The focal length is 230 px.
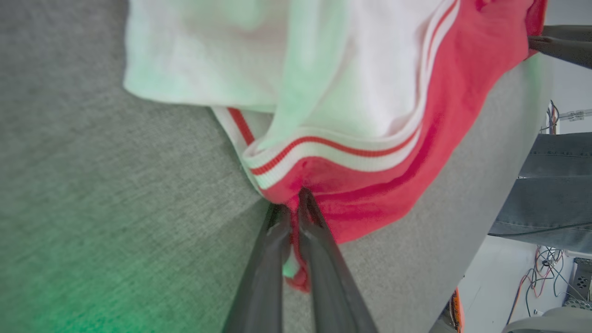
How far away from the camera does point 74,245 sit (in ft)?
0.21

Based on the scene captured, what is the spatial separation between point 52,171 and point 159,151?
2.9 cm

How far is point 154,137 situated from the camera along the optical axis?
7.2cm

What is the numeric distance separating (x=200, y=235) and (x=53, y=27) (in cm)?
7.6

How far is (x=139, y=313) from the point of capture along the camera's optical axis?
0.07 meters

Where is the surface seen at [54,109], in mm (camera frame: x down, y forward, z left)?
(-14, 63, 69)

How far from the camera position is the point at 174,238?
0.07 metres

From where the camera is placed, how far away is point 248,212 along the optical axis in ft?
0.28

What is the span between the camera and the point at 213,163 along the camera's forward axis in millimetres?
79

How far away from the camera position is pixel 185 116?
75 millimetres

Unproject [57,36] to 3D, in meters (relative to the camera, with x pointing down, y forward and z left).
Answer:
(-0.035, 0.063, 0.069)

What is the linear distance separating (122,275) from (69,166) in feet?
0.12

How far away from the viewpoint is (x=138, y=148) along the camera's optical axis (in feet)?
0.23

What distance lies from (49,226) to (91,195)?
0.045ft

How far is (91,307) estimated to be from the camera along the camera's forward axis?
6.6 centimetres

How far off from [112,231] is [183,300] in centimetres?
3.3

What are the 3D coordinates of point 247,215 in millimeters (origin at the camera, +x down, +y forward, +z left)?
(21, 84, 17)
